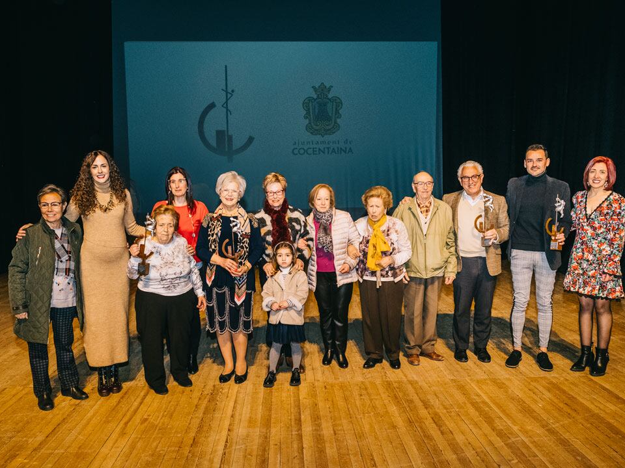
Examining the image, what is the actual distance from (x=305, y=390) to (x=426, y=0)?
20.8ft

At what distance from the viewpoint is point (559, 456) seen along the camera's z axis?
2478 mm

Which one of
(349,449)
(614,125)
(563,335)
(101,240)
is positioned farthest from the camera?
(614,125)

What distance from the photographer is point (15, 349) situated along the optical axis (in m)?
4.17

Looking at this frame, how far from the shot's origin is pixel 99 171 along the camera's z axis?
307 centimetres

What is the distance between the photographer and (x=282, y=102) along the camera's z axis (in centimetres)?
744

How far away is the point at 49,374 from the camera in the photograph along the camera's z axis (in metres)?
3.49

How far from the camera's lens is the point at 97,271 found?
312 centimetres

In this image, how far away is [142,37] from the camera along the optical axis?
23.8 feet

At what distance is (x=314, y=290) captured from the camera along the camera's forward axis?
357cm

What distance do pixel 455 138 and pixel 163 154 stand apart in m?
4.59

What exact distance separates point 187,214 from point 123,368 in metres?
1.26

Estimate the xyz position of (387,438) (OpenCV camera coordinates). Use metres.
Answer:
(0.40, 1.10, 2.68)

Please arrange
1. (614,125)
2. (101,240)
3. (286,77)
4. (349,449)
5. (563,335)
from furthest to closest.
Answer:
(286,77), (614,125), (563,335), (101,240), (349,449)

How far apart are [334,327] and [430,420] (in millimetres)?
1060

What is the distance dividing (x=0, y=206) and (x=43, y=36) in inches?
100

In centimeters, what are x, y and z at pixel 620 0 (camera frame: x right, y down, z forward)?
(357, -271, 579)

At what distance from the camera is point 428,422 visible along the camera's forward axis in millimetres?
2842

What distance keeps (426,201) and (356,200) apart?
420 cm

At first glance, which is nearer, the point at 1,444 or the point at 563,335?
the point at 1,444

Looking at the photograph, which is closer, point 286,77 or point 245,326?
point 245,326

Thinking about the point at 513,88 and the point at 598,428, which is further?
the point at 513,88

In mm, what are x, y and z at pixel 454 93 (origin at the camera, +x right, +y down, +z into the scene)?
(2280, -2268, 8043)
